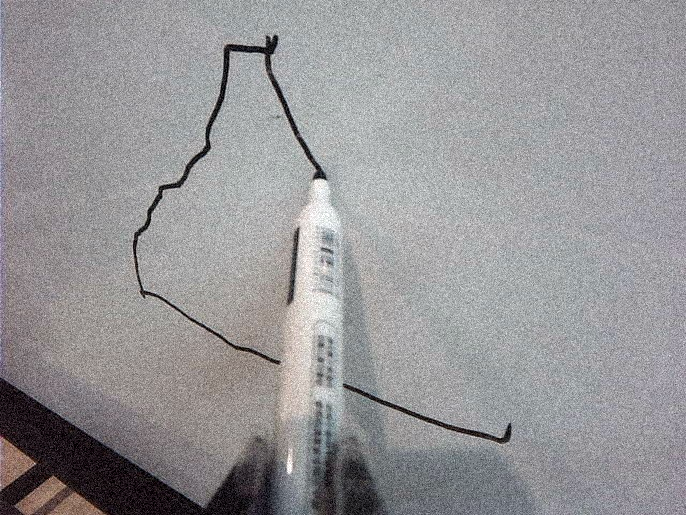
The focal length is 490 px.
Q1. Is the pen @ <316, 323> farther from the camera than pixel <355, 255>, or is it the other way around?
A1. Pixel <355, 255>

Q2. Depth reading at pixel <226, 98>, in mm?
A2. 178 millimeters

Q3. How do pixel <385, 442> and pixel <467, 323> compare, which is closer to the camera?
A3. Pixel <467, 323>

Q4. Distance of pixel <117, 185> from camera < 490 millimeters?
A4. Yep

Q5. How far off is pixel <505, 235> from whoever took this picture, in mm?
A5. 146 millimeters

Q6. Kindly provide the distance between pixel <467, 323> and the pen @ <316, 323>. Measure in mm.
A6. 68 millimeters

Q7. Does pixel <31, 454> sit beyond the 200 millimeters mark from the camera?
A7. Yep

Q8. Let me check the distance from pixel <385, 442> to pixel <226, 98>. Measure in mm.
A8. 156 millimeters

